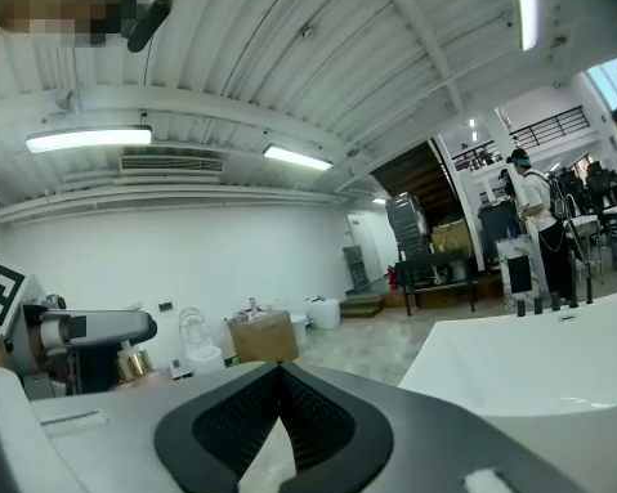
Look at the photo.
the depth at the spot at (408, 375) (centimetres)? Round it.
~64 centimetres
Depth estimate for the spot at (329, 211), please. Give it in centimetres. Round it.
~477 centimetres
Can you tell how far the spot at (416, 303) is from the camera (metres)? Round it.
~3.05 metres
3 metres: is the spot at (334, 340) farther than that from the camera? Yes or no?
No
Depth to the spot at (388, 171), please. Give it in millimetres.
~3902 millimetres
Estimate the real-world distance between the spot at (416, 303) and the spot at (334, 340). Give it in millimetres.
~1589 millimetres
